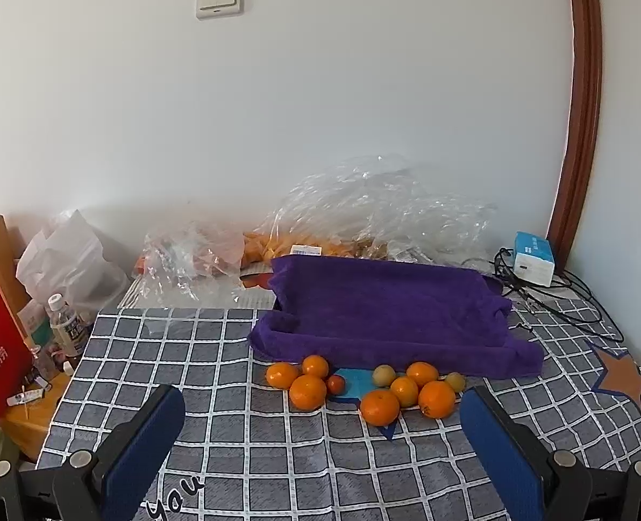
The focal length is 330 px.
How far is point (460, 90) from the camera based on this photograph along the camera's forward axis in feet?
1.872

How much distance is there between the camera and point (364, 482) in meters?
0.253

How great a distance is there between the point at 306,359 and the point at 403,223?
1.174 ft

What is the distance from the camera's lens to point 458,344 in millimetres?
420

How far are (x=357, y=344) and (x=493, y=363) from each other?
0.180 meters

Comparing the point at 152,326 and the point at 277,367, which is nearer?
the point at 277,367

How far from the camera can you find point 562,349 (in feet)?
1.316

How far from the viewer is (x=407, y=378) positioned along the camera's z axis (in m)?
0.342

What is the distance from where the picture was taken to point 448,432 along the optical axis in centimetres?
30.2

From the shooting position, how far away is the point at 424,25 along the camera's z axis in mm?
507

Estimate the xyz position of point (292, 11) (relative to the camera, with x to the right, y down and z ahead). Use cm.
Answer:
(-5.3, -47.1, 49.0)

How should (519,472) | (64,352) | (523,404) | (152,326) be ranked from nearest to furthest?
(519,472) < (523,404) < (152,326) < (64,352)

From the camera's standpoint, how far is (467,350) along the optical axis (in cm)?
36.9

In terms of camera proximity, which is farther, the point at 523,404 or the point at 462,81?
the point at 462,81

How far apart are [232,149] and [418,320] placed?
46.1cm

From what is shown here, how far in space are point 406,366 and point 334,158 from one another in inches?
16.49

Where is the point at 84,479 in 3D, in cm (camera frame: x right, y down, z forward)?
(-5.6, 4.9, 4.9)

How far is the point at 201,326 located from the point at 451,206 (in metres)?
0.482

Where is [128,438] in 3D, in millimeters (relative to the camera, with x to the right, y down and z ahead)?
(-51, 45, 67)

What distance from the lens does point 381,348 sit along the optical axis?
379mm

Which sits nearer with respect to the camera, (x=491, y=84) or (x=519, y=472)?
(x=519, y=472)

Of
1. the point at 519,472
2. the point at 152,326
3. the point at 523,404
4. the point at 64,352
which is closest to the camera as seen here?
the point at 519,472

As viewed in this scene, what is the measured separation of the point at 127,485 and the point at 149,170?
2.215ft
